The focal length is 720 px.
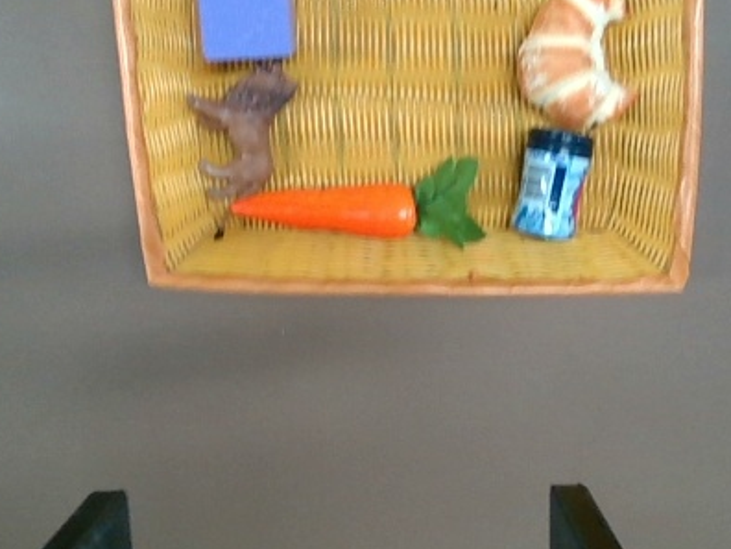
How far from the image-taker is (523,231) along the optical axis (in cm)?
55.3

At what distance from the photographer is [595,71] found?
19.32 inches

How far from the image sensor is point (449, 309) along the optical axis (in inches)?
22.82

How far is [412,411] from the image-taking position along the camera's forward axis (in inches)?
23.66

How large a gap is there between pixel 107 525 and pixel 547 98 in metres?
0.44

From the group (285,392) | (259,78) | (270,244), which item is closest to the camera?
(259,78)

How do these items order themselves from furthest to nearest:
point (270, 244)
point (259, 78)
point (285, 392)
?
1. point (285, 392)
2. point (270, 244)
3. point (259, 78)

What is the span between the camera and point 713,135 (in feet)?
1.76

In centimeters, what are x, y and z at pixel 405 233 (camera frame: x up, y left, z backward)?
(3.1, -3.0, -54.1)

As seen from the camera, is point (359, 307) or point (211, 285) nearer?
point (211, 285)

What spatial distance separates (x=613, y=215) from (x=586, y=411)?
0.17m

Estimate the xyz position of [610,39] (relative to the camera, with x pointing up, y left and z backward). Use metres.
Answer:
(0.175, -0.182, -0.517)

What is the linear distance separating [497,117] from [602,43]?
9.3 cm

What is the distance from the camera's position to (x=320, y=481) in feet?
2.03

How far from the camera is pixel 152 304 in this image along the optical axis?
591mm

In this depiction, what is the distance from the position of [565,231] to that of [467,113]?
0.385 feet

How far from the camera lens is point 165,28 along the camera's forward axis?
0.51 metres

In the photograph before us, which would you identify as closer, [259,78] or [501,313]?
[259,78]

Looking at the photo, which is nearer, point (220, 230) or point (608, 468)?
point (220, 230)

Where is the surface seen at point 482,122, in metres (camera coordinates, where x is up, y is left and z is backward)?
(0.117, -0.091, -0.543)

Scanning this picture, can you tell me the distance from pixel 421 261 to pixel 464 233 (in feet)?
0.14

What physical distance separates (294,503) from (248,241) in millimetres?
234

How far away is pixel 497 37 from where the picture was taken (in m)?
0.53
